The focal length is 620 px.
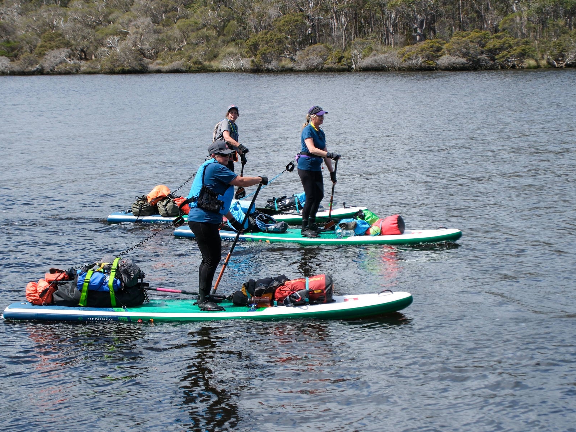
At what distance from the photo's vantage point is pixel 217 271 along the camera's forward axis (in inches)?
485

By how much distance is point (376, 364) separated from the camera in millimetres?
8262

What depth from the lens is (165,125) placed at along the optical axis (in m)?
36.5

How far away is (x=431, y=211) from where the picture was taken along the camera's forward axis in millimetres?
16171

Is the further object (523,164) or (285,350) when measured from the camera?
(523,164)

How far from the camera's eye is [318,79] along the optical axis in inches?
2719

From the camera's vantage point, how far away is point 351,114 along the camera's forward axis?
126ft

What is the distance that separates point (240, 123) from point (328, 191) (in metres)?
17.4

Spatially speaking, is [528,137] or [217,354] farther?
[528,137]

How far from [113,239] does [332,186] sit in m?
5.34

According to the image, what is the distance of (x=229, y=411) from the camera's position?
732 cm

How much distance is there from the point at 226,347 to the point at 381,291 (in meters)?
2.79

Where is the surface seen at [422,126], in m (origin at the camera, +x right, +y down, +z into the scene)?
(7.00, -4.68, 32.42)

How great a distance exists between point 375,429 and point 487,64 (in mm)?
70434

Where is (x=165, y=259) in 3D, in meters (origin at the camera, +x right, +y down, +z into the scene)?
(-2.64, 0.93, 13.24)

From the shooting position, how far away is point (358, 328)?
9.35 m

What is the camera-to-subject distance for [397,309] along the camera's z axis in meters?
9.57

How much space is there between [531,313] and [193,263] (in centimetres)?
657

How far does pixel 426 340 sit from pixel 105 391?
4.47 m

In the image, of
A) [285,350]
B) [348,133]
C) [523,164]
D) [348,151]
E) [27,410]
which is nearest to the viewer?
[27,410]

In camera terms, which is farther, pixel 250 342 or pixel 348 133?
pixel 348 133

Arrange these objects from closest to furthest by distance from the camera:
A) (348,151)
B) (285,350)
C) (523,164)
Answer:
(285,350) < (523,164) < (348,151)

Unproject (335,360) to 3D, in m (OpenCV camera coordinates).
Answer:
(0.64, 1.96, 8.38)
